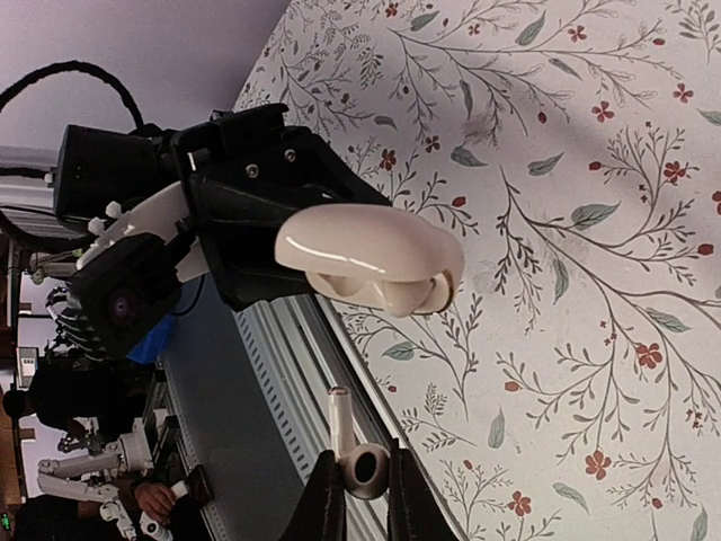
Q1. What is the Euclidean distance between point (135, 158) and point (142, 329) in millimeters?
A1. 115 millimeters

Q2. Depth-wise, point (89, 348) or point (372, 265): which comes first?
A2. point (372, 265)

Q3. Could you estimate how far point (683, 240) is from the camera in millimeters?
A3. 159 millimeters

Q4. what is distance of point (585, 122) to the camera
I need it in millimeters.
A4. 200 millimeters

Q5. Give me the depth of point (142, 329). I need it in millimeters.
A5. 140 millimeters

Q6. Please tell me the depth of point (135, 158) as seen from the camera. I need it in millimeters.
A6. 196 millimeters

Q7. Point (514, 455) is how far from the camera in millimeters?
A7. 223 millimeters

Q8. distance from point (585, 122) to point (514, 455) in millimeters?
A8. 220 millimeters

